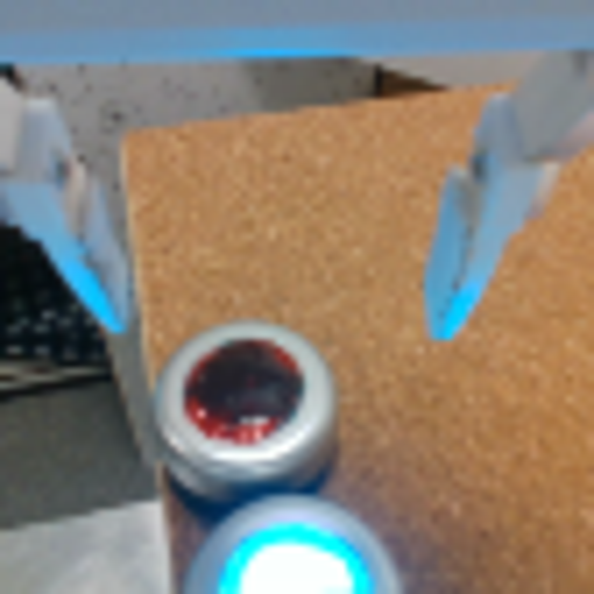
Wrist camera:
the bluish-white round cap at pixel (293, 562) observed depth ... 22.6 cm.
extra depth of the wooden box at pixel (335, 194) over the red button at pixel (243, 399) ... 13.1 cm.
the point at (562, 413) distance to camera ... 30.4 cm.
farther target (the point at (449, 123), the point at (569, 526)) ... The point at (449, 123).
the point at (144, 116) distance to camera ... 102.5 cm.
